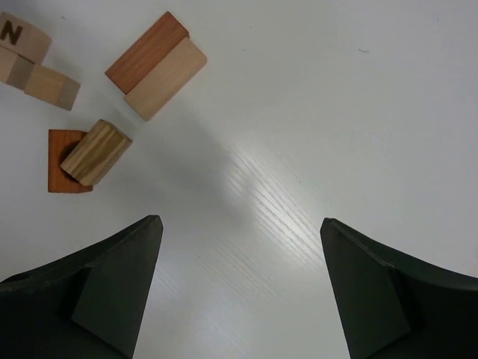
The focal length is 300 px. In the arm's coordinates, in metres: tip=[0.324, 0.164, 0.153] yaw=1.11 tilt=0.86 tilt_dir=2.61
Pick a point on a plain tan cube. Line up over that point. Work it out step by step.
Plain tan cube: pixel (47, 85)
Spot straight below the gripper: (227, 203)
Error right in the image ≈ -0.167 m
Error up in the image ≈ 0.111 m
Image right, in the arm's axes = (cos(yaw), sin(yaw)) = (cos(1.11), sin(1.11)) = (0.445, 0.896)
Image up, in the arm's axes = (-sin(yaw), cos(yaw)) = (-0.896, 0.445)
Move = error right × image right + error up × image up = -0.167 × (0.445, 0.896) + 0.111 × (-0.896, 0.445) = (-0.174, -0.100) m
New position = tip + move = (0.324, 0.164) + (-0.174, -0.100) = (0.150, 0.064) m
Distance to move = √((-0.174)² + (-0.100)²) = 0.201 m
Lined up to begin with (within 0.02 m)? 0.201 ≥ 0.02, so no
